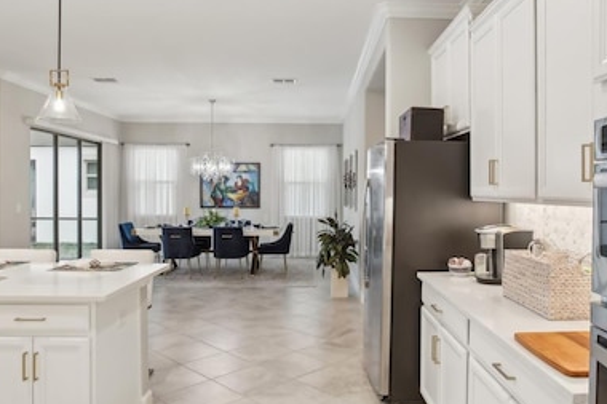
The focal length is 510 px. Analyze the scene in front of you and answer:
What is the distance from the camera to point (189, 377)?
383 cm

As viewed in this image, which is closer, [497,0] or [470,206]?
[497,0]

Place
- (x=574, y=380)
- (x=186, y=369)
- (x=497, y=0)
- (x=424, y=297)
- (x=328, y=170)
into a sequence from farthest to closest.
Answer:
(x=328, y=170) → (x=186, y=369) → (x=424, y=297) → (x=497, y=0) → (x=574, y=380)

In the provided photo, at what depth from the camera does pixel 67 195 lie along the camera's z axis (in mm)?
8640

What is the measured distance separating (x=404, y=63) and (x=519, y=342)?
2816 millimetres

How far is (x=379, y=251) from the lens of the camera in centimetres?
332

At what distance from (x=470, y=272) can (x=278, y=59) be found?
3.51 metres

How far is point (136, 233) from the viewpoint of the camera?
28.4ft

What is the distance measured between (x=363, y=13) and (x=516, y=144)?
2226mm

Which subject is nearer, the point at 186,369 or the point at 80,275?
the point at 80,275

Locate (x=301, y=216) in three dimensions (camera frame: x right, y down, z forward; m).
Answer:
(-0.03, 0.28, 10.32)

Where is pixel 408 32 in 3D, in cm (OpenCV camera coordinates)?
(84, -135, 398)

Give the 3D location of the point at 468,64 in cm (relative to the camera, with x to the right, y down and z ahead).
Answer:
(100, -83, 301)

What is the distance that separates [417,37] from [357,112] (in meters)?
2.76

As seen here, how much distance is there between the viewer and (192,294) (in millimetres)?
6761

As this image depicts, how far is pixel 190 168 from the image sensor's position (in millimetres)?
10233

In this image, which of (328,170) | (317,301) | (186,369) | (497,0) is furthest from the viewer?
(328,170)

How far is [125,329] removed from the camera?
9.73 ft

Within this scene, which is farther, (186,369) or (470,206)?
(186,369)

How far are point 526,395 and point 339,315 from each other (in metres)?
4.05

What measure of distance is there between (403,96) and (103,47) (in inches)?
125

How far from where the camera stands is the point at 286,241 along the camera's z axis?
332 inches

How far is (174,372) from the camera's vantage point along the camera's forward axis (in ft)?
12.9
